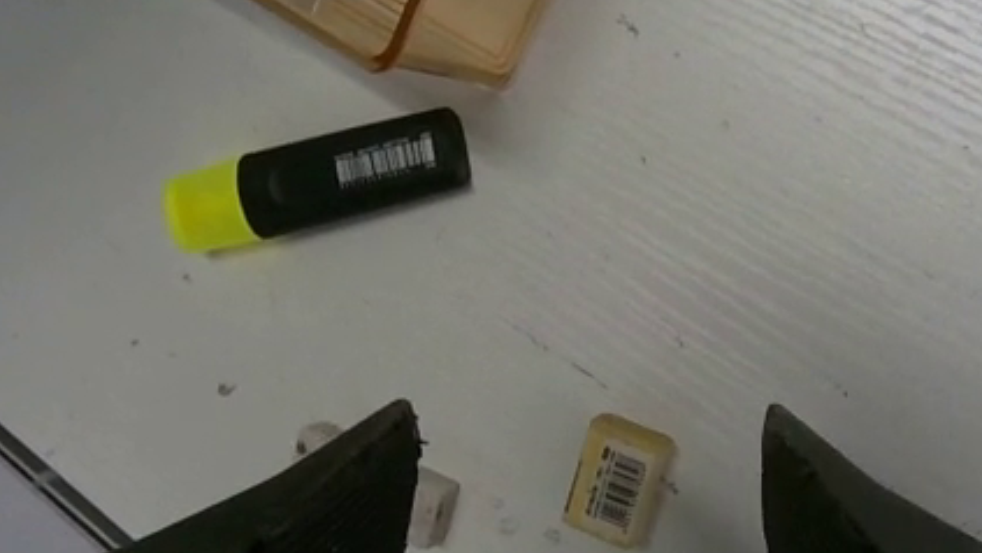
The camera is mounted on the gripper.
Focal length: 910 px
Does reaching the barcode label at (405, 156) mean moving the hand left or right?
left
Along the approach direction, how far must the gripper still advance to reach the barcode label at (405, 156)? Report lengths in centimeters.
12.4 cm
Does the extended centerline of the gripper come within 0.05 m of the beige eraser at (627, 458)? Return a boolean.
false
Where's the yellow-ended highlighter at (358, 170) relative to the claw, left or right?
left
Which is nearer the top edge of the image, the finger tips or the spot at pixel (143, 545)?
the finger tips
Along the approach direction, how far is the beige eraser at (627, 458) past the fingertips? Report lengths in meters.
0.049 m
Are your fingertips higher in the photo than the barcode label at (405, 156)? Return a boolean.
false
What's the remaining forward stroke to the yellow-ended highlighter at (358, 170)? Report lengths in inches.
4.9 in
